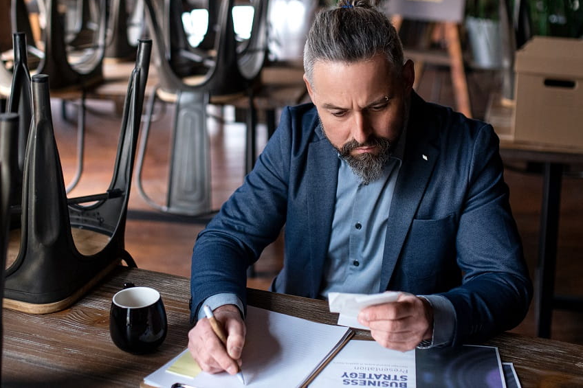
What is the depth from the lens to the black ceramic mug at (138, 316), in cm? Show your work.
Opposite edges: (137, 286), (137, 354)
Real span across the line of sight: about 10.5 cm
Apparent span = 354 - 286 = 68 px
Focal length: about 770 px
Distance = focal length * real span / apparent span = 770 * 10.5 / 68 = 118.9 cm
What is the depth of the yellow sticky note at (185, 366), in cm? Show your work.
Opposite edges: (166, 372), (190, 354)
Real span across the line of sight: about 4.5 cm
Apparent span = sqrt((190 - 166)^2 + (372 - 354)^2) = 30 px
Distance = focal length * real span / apparent span = 770 * 4.5 / 30 = 115.5 cm
